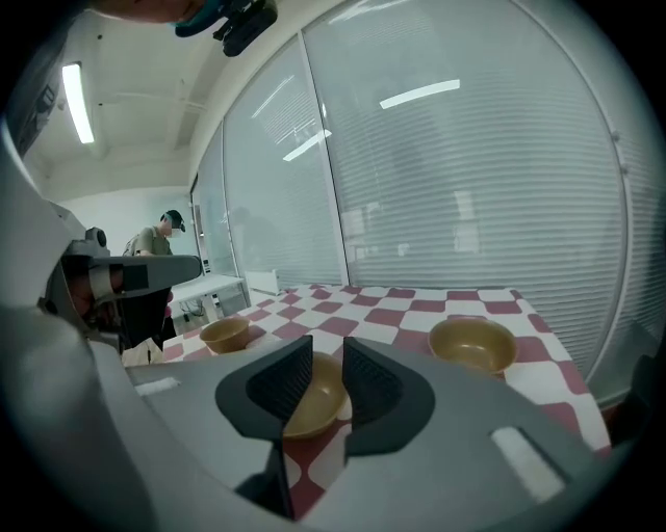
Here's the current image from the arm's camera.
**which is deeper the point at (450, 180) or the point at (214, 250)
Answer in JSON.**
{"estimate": "point at (214, 250)"}

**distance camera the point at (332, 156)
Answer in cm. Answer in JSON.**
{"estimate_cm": 53.8}

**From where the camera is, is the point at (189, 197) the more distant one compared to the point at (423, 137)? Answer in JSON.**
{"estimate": true}

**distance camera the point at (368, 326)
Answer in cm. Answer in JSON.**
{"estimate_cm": 31.2}

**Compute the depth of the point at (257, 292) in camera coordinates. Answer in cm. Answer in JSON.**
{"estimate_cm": 85.1}

